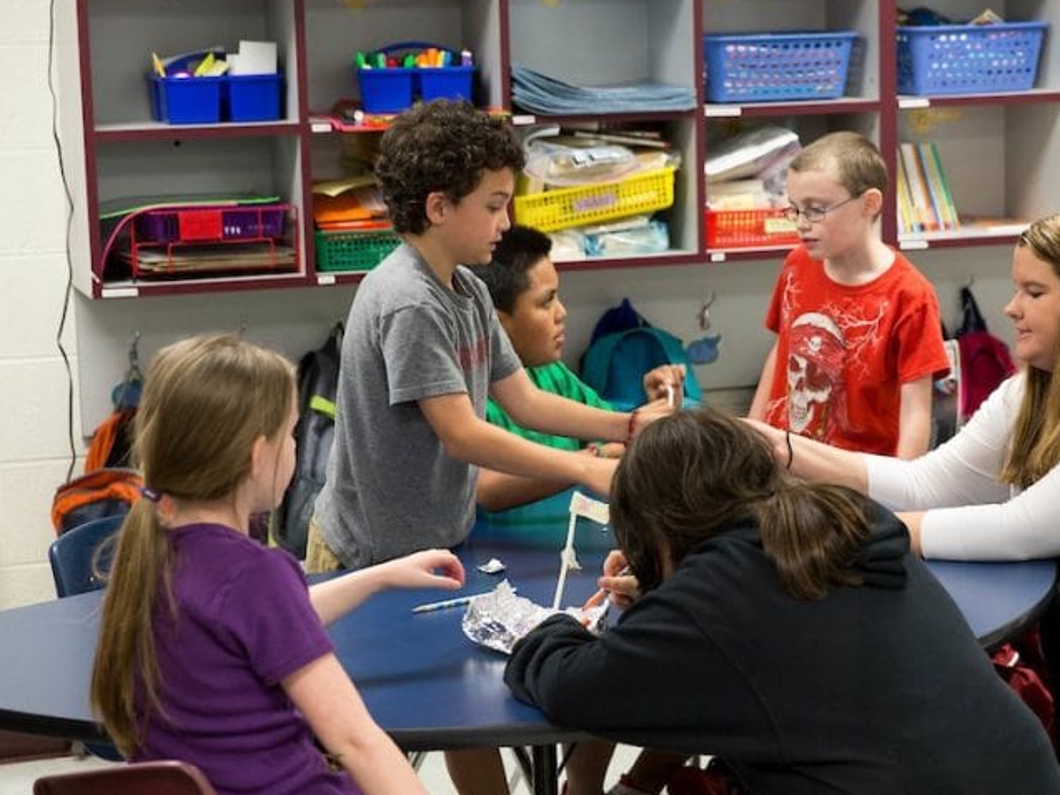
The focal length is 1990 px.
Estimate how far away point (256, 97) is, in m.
4.37
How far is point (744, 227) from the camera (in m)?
4.72
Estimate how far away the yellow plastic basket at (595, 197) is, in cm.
458.2
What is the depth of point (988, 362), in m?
5.10
